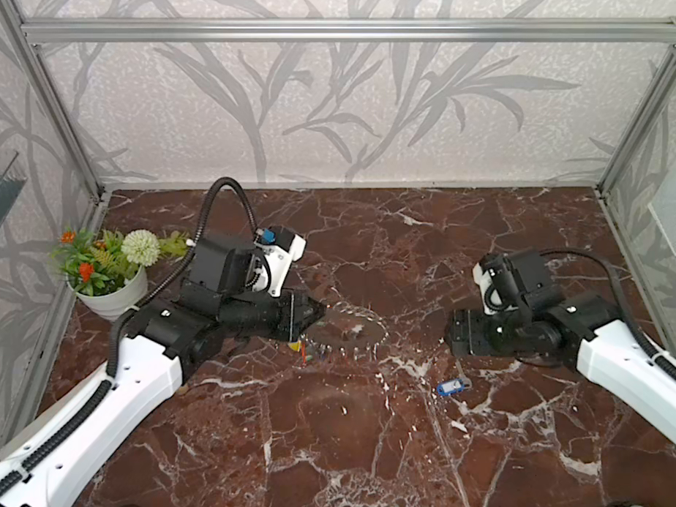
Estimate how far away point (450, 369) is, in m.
0.955
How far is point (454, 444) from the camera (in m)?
0.871
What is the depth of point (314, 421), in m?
0.895
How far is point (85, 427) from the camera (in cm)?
45.9
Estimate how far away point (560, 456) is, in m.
0.859
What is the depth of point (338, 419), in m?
0.899
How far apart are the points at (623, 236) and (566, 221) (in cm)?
14.5
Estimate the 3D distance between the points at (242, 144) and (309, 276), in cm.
34.5
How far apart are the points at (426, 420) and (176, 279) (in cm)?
50.8
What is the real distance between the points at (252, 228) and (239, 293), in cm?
10.5
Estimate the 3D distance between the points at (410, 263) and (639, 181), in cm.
55.1
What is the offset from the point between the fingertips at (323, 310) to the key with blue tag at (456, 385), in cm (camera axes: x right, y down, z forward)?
22.6, 15.2, 15.7
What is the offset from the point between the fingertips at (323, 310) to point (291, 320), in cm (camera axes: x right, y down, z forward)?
-3.9, -0.3, -10.2
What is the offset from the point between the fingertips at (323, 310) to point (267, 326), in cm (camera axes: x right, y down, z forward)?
-7.0, 0.7, -9.5
